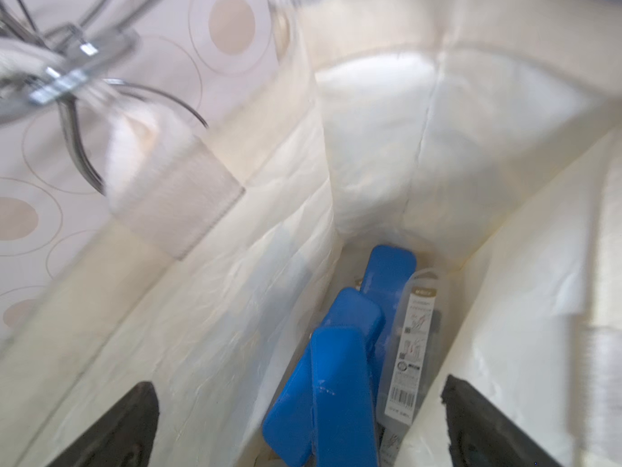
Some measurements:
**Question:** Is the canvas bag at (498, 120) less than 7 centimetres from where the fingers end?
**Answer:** No.

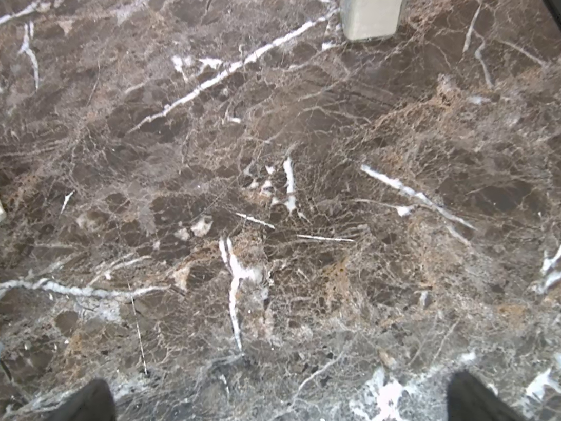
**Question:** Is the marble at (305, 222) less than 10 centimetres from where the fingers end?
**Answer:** No.

